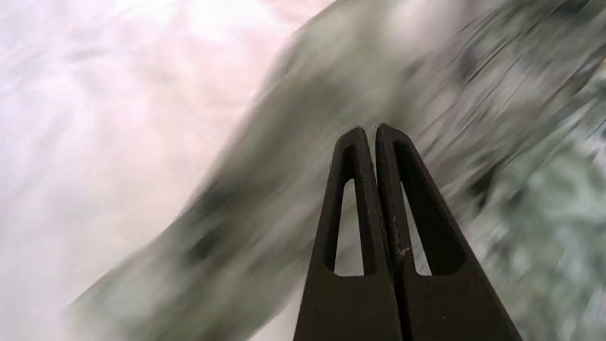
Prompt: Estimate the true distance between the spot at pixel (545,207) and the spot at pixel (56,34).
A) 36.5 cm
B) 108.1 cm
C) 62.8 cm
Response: C

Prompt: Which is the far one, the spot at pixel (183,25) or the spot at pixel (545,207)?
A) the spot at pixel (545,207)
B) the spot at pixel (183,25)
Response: B

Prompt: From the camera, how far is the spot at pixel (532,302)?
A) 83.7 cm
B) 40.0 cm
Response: B

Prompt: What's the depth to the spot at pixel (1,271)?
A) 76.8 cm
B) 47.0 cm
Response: B

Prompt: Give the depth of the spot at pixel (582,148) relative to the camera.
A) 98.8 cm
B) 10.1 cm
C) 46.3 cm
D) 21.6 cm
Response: C

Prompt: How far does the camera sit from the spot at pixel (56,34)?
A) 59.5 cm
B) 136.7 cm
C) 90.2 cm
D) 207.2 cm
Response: A

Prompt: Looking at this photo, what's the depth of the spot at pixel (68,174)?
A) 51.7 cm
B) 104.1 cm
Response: A

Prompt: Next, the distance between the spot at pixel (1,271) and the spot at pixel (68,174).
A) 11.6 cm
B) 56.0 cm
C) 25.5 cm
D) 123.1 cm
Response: A

